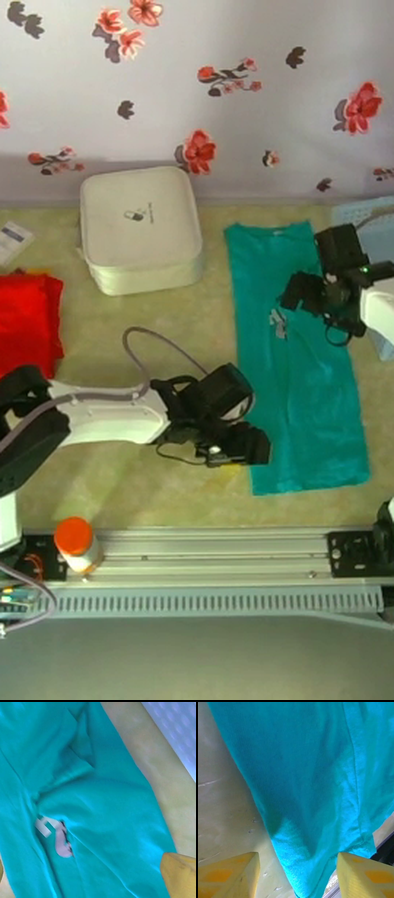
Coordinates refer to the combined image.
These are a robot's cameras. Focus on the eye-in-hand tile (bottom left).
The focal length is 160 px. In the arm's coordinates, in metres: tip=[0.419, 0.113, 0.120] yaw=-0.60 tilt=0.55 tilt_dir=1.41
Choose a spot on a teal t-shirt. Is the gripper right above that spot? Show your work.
Teal t-shirt: pixel (118, 824)
Spot straight below the gripper: (101, 834)
Gap right in the image ≈ 0.020 m
Gap up in the image ≈ 0.012 m
Image right, in the arm's axes = (cos(yaw), sin(yaw)) = (cos(-0.60), sin(-0.60)) = (0.825, -0.565)
Image up, in the arm's axes = (-sin(yaw), cos(yaw)) = (0.565, 0.825)
Move = gap right × image right + gap up × image up = 0.020 × (0.825, -0.565) + 0.012 × (0.565, 0.825) = (0.023, -0.001) m
Target = tip + move = (0.419, 0.113) + (0.023, -0.001) = (0.442, 0.112) m
Length of the move = √(0.023² + (-0.001)²) = 0.023 m
Lined up (within 0.02 m)? 0.023 ≥ 0.02, so no
